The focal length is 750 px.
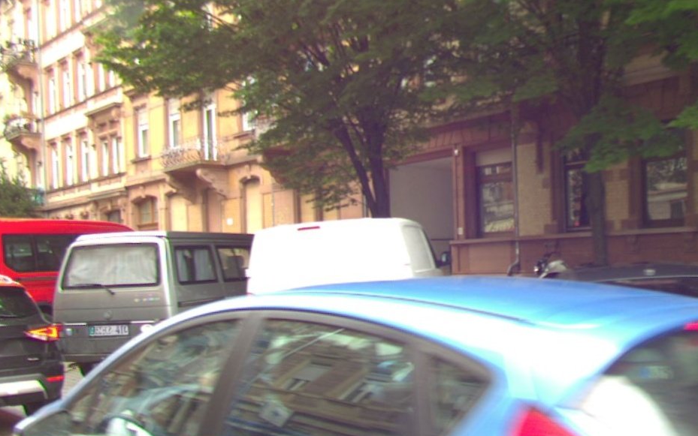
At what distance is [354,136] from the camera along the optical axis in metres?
17.2

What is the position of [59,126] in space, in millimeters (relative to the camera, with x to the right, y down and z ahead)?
(-13785, -4256, 40089)

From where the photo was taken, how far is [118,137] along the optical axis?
34193mm

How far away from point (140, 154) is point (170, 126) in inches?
111

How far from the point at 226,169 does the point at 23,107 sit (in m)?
21.1

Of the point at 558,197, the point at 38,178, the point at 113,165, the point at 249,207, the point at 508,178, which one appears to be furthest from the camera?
the point at 38,178

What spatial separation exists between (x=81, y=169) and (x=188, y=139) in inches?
433

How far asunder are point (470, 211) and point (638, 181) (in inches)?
190

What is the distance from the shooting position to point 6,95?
46.2m

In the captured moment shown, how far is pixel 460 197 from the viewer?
1841 centimetres

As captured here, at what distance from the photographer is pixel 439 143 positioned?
18.9m

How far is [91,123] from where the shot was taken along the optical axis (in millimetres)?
36343

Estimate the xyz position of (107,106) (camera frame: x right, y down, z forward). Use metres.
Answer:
(-10.13, -4.58, 35.13)

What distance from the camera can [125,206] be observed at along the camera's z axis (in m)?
33.9

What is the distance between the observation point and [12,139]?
42.1 metres

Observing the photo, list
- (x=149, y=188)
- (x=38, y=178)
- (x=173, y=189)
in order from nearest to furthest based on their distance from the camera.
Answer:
(x=173, y=189) < (x=149, y=188) < (x=38, y=178)

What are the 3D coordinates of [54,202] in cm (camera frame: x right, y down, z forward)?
(-1435, -66, 4078)

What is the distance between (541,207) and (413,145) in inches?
130

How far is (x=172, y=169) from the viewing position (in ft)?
92.4

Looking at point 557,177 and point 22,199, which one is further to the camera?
point 22,199

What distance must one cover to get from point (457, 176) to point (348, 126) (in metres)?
9.28

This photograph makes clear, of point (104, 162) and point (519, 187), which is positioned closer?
point (519, 187)

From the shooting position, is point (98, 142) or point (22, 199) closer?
point (98, 142)
